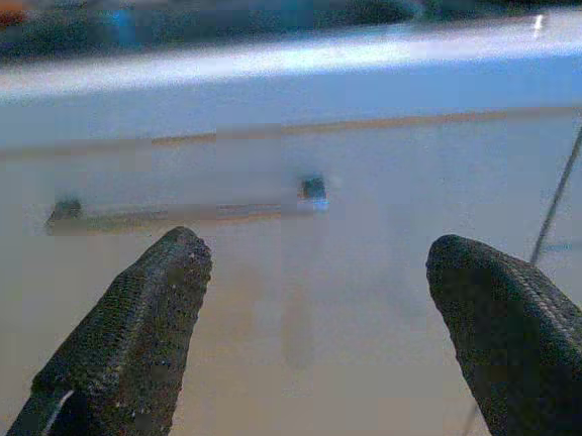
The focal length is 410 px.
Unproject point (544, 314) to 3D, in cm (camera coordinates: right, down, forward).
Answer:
(4.1, 1.6, 6.6)

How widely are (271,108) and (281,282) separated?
154 millimetres

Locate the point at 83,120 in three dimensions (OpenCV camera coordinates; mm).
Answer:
(-127, -59, 246)

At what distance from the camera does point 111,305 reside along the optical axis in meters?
0.069

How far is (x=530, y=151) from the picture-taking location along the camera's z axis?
0.289 meters

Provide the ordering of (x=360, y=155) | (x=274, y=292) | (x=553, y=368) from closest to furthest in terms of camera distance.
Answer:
(x=553, y=368) < (x=360, y=155) < (x=274, y=292)

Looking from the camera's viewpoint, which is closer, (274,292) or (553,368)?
(553,368)

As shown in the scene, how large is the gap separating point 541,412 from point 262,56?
0.809 ft

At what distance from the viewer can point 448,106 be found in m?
0.256

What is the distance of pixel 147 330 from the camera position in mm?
68

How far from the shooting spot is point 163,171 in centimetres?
27.3

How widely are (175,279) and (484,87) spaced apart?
0.239 m

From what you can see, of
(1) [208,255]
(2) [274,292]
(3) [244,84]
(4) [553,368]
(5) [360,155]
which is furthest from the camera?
(2) [274,292]

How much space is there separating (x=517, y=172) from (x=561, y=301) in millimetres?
264

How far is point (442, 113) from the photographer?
0.849ft

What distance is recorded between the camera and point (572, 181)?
307 millimetres

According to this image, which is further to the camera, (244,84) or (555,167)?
(555,167)

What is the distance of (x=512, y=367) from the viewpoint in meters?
0.071

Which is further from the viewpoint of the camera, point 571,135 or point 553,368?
point 571,135

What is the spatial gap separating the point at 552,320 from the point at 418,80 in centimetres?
21.0

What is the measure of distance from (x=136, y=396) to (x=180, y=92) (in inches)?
8.19

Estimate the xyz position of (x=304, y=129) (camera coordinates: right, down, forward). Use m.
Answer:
(0.009, -0.057, 0.264)

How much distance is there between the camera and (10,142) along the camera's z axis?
253mm
